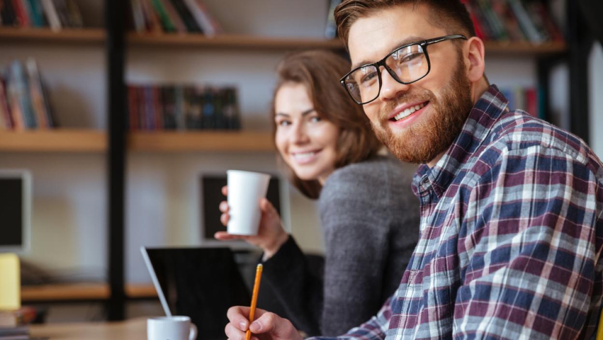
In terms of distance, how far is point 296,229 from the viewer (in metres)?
3.46

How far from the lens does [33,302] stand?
9.58ft

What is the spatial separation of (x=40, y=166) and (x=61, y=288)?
0.67 metres

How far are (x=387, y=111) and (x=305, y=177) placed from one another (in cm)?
81

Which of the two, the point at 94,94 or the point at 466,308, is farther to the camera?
the point at 94,94

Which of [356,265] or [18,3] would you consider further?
[18,3]

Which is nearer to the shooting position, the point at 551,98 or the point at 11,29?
the point at 11,29

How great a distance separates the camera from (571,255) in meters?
0.73

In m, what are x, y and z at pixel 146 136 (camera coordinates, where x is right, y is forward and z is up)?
(-0.73, 3.05, 0.16)

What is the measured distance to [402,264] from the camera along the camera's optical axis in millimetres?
1447

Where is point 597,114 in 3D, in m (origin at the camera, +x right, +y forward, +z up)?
(1.51, 3.29, 0.28)

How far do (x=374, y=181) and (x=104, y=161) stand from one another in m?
2.15

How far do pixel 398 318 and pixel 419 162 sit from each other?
9.5 inches

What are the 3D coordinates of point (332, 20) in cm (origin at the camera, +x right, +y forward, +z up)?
(15, 316, 73)

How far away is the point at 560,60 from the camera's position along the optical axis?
3432 mm

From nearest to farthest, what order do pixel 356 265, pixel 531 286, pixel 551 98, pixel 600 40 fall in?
pixel 531 286, pixel 356 265, pixel 600 40, pixel 551 98

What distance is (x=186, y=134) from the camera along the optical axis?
3.08m

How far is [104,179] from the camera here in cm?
329

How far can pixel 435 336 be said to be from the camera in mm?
830

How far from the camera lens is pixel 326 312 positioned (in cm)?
145

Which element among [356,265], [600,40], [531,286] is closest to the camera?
[531,286]

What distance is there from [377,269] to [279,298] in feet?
1.11

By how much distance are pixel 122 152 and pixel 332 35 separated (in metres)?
1.18
